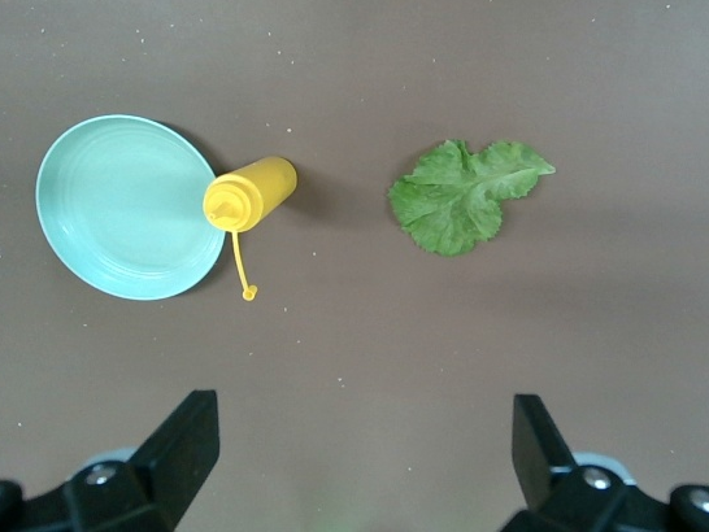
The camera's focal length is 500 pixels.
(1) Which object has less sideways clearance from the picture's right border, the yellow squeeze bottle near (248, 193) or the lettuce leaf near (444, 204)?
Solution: the lettuce leaf
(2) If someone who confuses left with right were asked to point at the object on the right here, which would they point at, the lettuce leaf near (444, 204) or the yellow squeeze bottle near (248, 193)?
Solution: the yellow squeeze bottle
